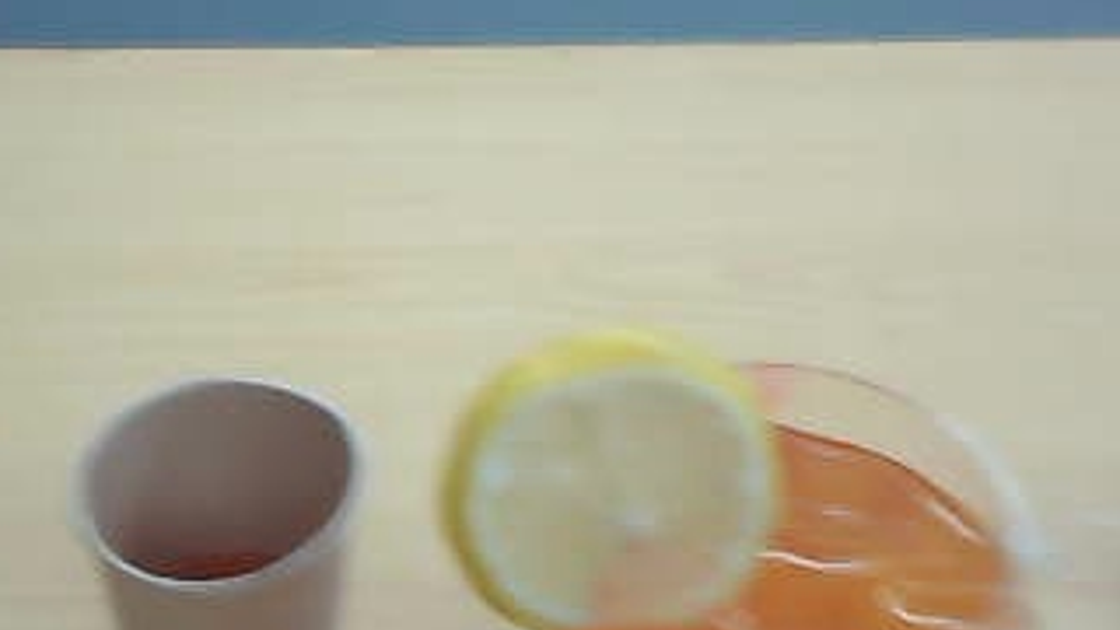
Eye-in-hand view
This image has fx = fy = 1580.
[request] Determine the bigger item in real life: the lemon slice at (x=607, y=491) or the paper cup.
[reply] The paper cup.
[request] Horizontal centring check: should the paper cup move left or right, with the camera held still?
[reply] Right.
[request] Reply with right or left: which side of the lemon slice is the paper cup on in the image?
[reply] Left.
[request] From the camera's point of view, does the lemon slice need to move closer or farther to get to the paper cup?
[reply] Farther.
